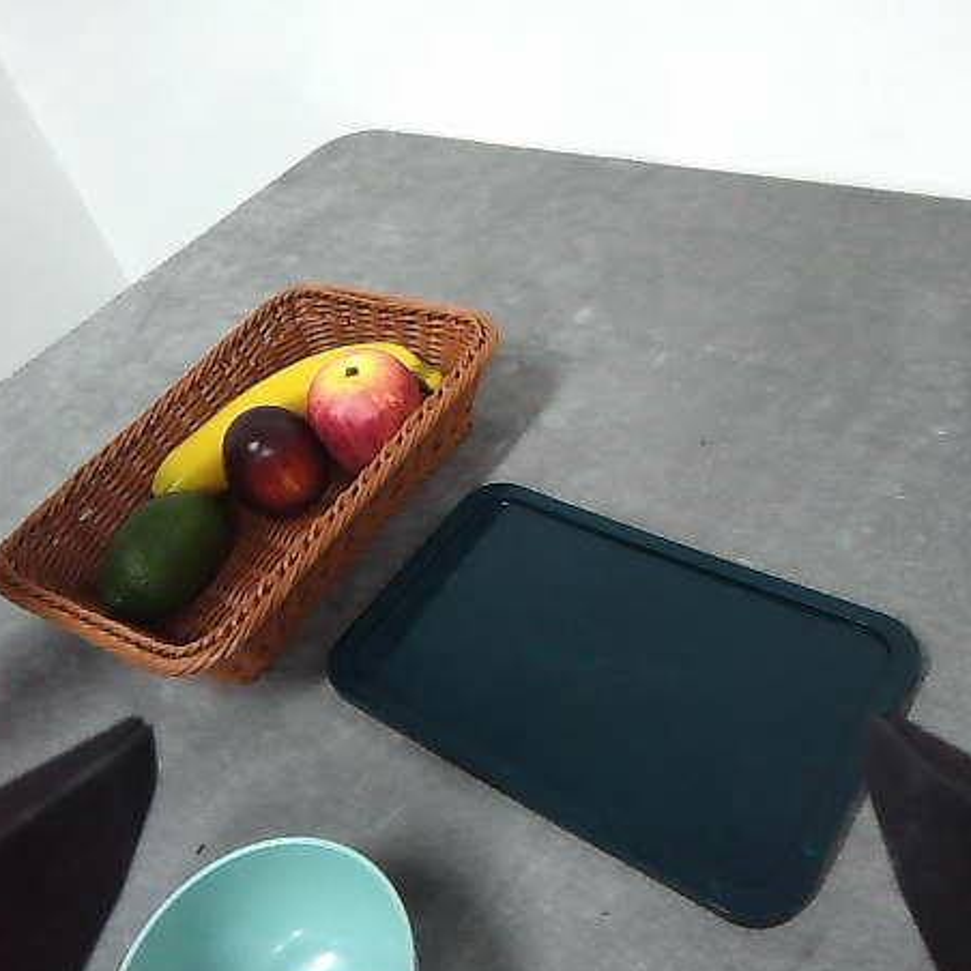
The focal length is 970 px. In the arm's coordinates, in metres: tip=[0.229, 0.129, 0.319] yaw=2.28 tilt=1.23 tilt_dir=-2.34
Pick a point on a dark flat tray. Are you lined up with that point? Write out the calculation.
Dark flat tray: pixel (621, 686)
Where the gripper would land, going straight down: below the picture
Offset right in the picture ≈ -0.016 m
Offset up in the picture ≈ 0.229 m
Picture right, in the arm's axes = (cos(yaw), sin(yaw)) = (cos(2.28), sin(2.28)) = (-0.651, 0.759)
Picture up, in the arm's axes = (-sin(yaw), cos(yaw)) = (-0.759, -0.651)
Move = offset right × picture right + offset up × picture up = -0.016 × (-0.651, 0.759) + 0.229 × (-0.759, -0.651) = (-0.163, -0.161) m
Goal = tip + move = (0.229, 0.129) + (-0.163, -0.161) = (0.066, -0.032) m
Distance to move = √((-0.163)² + (-0.161)²) = 0.229 m
Lined up (within 0.02 m)? 0.229 ≥ 0.02, so no
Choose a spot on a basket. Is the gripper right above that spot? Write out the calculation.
Basket: pixel (248, 641)
Where the gripper would land, going straight down: below the picture
Offset right in the picture ≈ -0.197 m
Offset up in the picture ≈ 0.252 m
Picture right, in the arm's axes = (cos(yaw), sin(yaw)) = (cos(2.28), sin(2.28)) = (-0.651, 0.759)
Picture up, in the arm's axes = (-sin(yaw), cos(yaw)) = (-0.759, -0.651)
Move = offset right × picture right + offset up × picture up = -0.197 × (-0.651, 0.759) + 0.252 × (-0.759, -0.651) = (-0.063, -0.314) m
Goal = tip + move = (0.229, 0.129) + (-0.063, -0.314) = (0.166, -0.185) m
Distance to move = √((-0.063)² + (-0.314)²) = 0.320 m
Lined up (within 0.02 m)? 0.320 ≥ 0.02, so no
